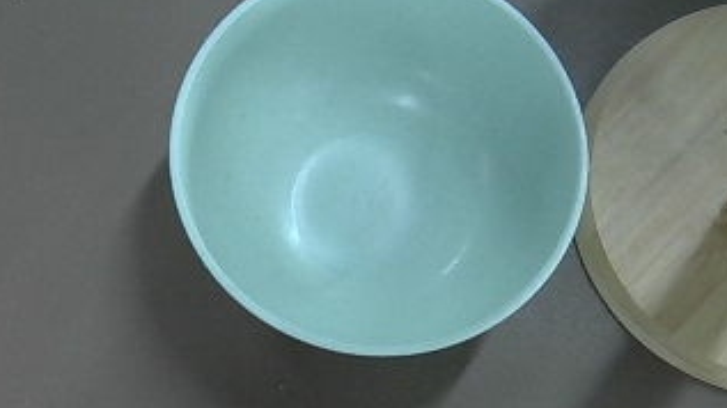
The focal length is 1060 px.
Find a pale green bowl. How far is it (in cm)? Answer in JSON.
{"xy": [379, 138], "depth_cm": 38.7}
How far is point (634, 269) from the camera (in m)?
0.382
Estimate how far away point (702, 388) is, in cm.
38.6
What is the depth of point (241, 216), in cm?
36.9
